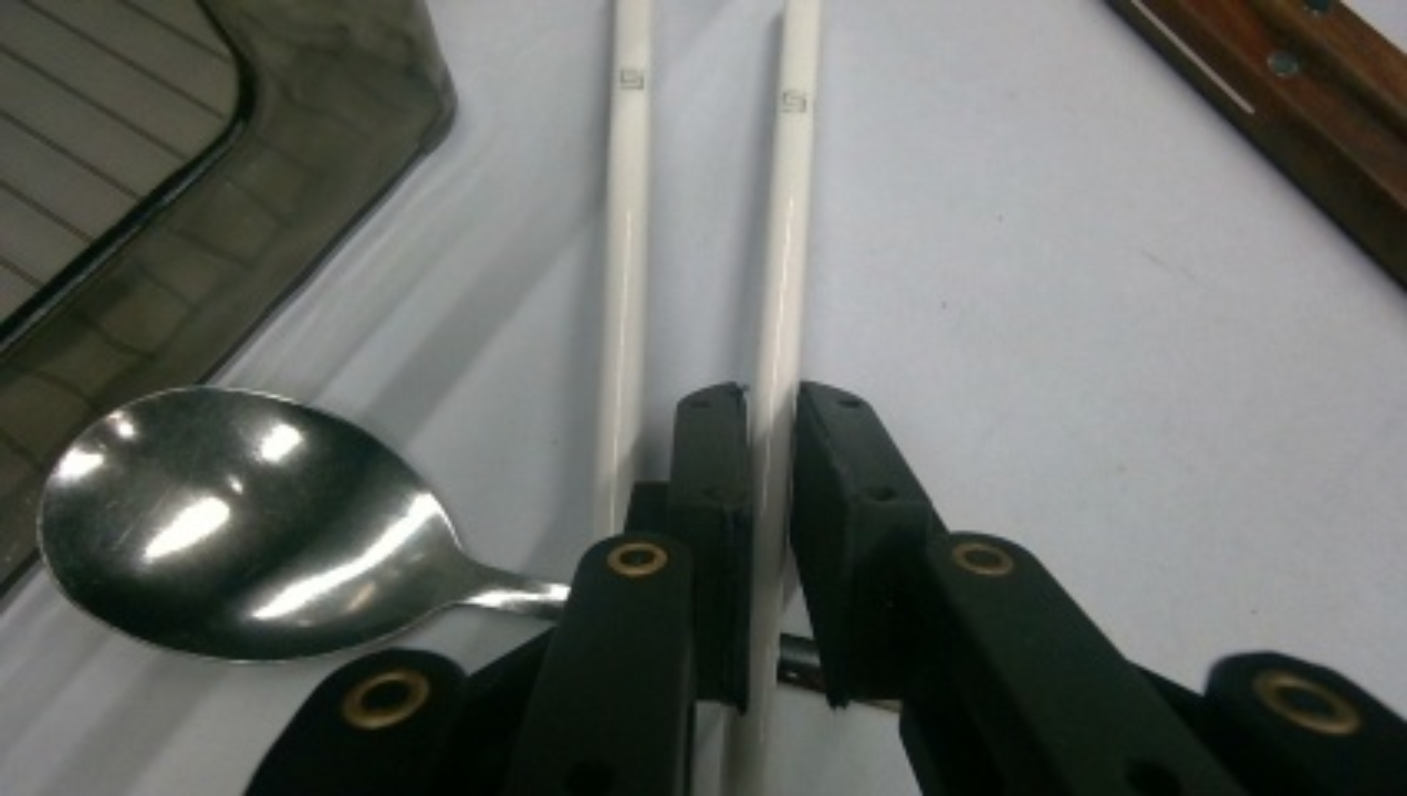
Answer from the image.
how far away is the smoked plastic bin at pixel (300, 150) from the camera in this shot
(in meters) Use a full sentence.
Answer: Relative to the camera, the smoked plastic bin at pixel (300, 150) sits at a depth of 0.105m.
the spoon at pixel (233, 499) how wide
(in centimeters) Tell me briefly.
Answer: Width-wise, the spoon at pixel (233, 499) comes in at 3.4cm.
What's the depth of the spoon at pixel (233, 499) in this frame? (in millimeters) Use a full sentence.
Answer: Along the camera's viewing axis, the spoon at pixel (233, 499) is 96mm out.
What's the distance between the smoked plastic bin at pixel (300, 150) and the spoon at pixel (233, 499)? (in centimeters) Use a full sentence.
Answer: The 3D distance between the smoked plastic bin at pixel (300, 150) and the spoon at pixel (233, 499) comes to 5.1cm.
